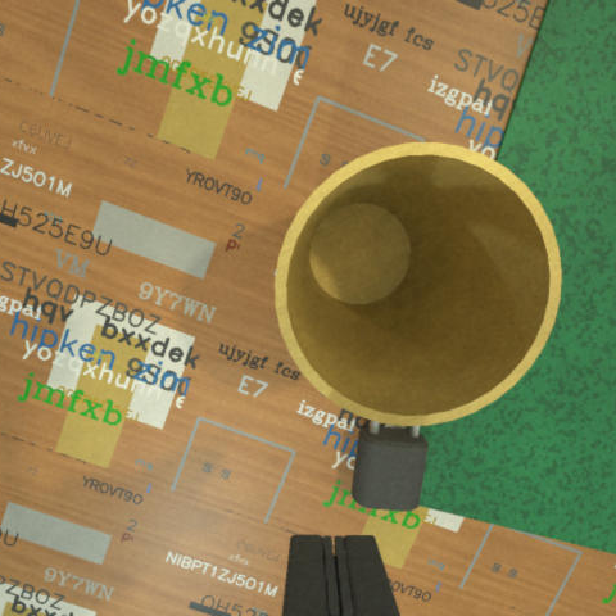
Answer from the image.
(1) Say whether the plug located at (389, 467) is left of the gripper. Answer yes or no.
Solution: no
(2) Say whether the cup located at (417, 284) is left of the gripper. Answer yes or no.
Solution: no
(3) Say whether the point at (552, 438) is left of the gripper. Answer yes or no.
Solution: no
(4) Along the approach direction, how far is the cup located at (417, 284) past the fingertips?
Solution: about 10.6 cm
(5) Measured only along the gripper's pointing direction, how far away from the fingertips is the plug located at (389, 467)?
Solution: about 10.2 cm
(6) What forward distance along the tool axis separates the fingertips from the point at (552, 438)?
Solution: about 12.3 cm
